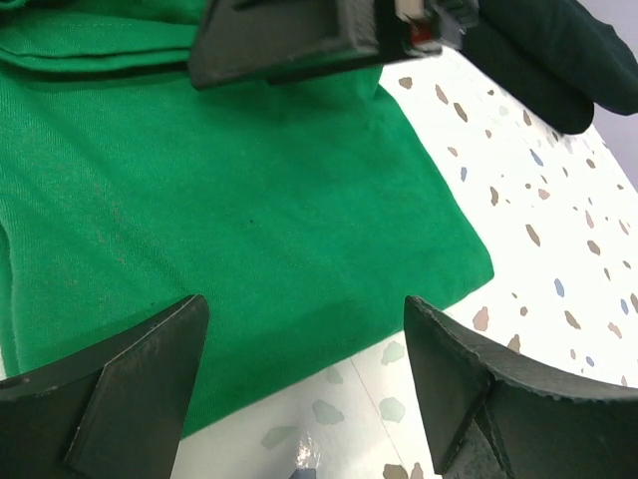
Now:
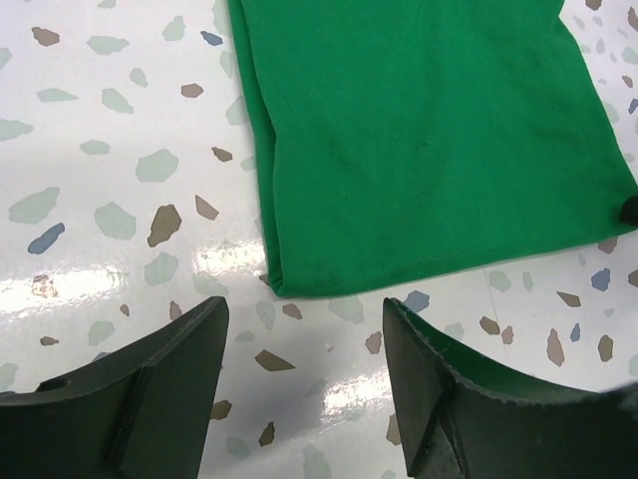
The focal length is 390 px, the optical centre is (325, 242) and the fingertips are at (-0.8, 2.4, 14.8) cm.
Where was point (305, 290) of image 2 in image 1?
out of view
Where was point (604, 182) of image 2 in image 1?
[453, 237]
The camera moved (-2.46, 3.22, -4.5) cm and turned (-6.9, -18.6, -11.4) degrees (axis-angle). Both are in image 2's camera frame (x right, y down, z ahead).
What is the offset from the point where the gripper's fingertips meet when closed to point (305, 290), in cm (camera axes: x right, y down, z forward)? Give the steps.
In image 1: out of view, so can't triangulate
Depth by eye ≈ 17.7 cm
Right of the camera = (x - centre x) · depth / focal length = (305 - 325) · 17.7 / 390 = -0.9 cm
Down from the camera = (y - centre y) · depth / focal length = (290 - 242) · 17.7 / 390 = 2.2 cm
Offset = (right, down, depth) - fingertips = (-0.9, 2.2, 17.7) - (-0.8, 2.4, 14.8) = (-0.1, -0.2, 2.9) cm
Would closing now pinch that exact spot? no
